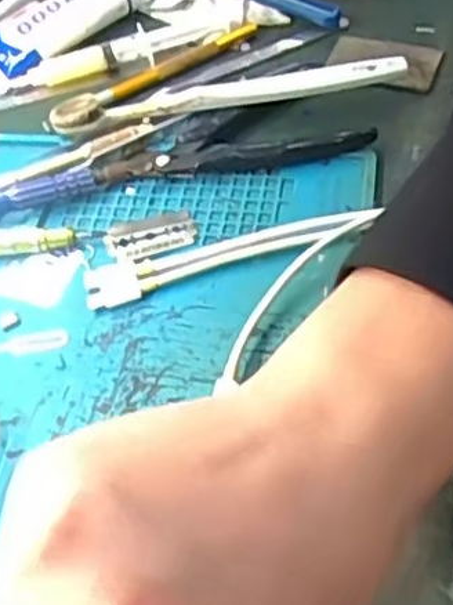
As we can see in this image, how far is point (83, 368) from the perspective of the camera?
1.178ft

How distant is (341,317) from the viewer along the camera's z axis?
0.220 metres

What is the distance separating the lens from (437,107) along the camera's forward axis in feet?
1.418

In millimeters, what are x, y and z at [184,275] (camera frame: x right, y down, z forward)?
(-19, -12, 377)

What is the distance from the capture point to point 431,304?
0.213 metres

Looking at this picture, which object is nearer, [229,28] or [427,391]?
[427,391]

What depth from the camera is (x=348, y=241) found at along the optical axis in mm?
378

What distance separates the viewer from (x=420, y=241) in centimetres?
25.8

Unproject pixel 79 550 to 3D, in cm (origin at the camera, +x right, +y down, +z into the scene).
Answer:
(-2.7, 4.6, 15.9)

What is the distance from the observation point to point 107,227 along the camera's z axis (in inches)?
16.26

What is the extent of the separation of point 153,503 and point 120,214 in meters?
0.265

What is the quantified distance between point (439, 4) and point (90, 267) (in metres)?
0.269

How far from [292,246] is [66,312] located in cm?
10.4

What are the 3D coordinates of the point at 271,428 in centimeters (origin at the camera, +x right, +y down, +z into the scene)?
(1.1, 2.9, 19.6)

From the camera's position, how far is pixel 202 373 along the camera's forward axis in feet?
1.146

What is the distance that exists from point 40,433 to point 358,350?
17.5cm

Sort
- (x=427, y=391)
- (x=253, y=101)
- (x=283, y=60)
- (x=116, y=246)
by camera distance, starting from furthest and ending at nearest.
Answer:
(x=283, y=60)
(x=253, y=101)
(x=116, y=246)
(x=427, y=391)

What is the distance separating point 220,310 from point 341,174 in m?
0.098

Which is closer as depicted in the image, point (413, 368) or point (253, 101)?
point (413, 368)

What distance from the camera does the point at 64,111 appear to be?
434mm

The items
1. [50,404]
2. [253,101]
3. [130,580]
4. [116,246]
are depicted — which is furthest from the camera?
[253,101]

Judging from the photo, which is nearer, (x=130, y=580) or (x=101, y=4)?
(x=130, y=580)

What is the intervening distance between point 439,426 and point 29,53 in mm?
369
